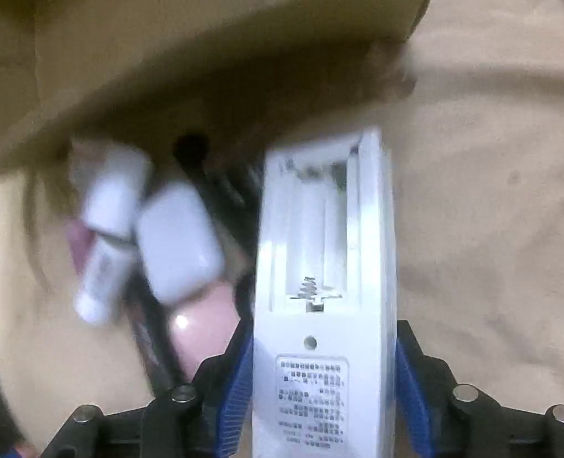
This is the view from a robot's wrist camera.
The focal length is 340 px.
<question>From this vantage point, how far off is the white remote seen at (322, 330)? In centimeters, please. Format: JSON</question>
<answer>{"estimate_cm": 9.7}</answer>
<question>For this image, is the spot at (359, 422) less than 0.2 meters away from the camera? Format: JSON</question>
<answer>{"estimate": true}</answer>
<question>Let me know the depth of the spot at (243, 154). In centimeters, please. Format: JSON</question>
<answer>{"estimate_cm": 15.2}</answer>
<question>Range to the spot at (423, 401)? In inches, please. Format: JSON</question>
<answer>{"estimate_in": 2.7}</answer>
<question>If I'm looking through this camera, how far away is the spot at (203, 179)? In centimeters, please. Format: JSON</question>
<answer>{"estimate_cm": 15.5}</answer>
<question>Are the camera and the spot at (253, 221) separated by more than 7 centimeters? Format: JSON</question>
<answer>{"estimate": true}</answer>
